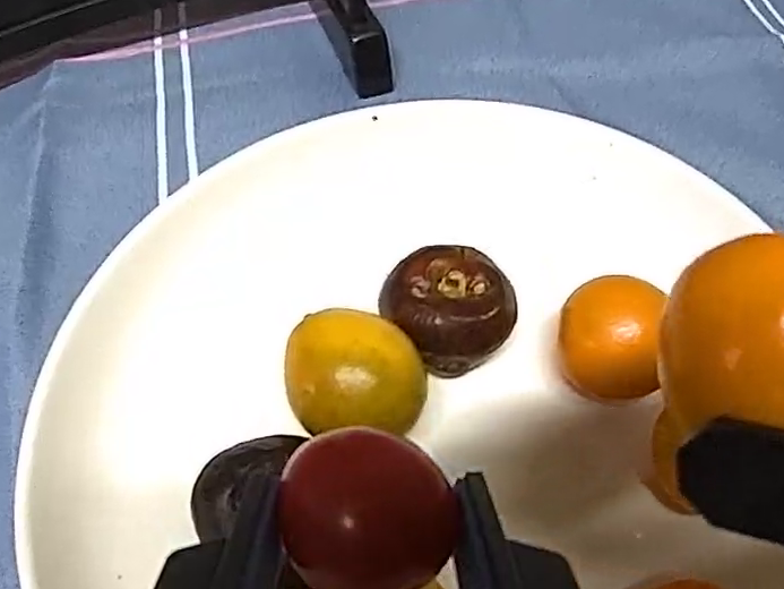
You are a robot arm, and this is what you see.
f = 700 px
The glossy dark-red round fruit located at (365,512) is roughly 29 mm across.
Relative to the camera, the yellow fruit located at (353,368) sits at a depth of 182 mm.
